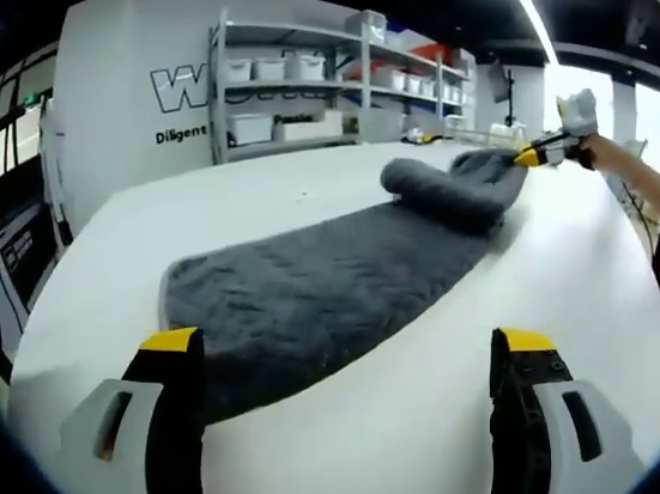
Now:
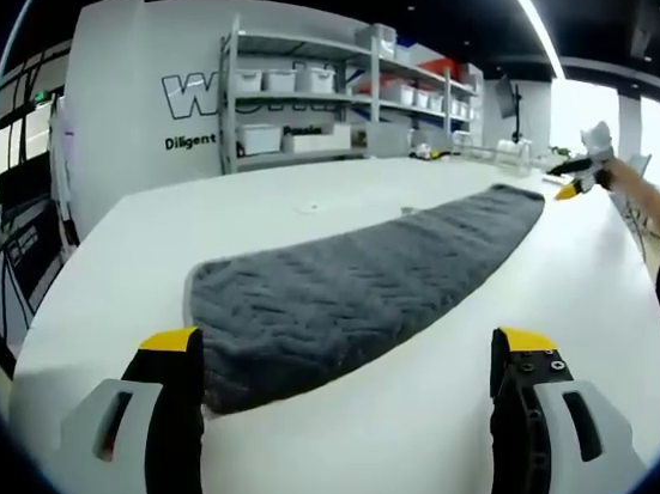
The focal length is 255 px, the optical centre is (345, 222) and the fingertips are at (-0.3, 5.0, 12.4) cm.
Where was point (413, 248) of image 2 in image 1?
[401, 234]
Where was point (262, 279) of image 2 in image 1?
[239, 275]
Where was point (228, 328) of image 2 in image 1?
[206, 329]
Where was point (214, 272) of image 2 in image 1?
[190, 269]
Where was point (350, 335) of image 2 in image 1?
[334, 332]
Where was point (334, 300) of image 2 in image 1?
[317, 295]
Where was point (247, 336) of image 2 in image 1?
[224, 338]
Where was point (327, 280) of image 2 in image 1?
[309, 273]
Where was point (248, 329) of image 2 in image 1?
[225, 330]
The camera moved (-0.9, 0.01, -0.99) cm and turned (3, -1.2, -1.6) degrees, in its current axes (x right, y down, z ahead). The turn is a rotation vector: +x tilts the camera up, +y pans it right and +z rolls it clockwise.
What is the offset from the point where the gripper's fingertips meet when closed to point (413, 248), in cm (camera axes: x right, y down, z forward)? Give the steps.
Same point in image 1: (401, 234)
Lens distortion: small
With the camera's turn undone = (401, 234) rotated by (-3, 1.2, 1.6) degrees = (406, 249)
Disparity in x = 406 - 413 = -7 px, too small to triangulate
Estimated depth ≈ 28.2 cm
Right of the camera ≈ 7.8 cm
Down from the camera ≈ 2.9 cm
Offset = (right, down, depth) - fingertips = (7.8, 2.9, 28.2) - (-0.3, 5.0, 12.4) = (8.1, -2.1, 15.8) cm
Between the fingers? no
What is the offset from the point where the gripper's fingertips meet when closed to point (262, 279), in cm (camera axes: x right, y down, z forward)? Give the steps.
Same point in image 1: (239, 275)
Lens distortion: too large to triangulate
Estimated depth ≈ 21.6 cm
Right of the camera ≈ -7.4 cm
Down from the camera ≈ 5.1 cm
Offset = (right, down, depth) - fingertips = (-7.4, 5.1, 21.6) - (-0.3, 5.0, 12.4) = (-7.1, 0.1, 9.2) cm
Between the fingers? no
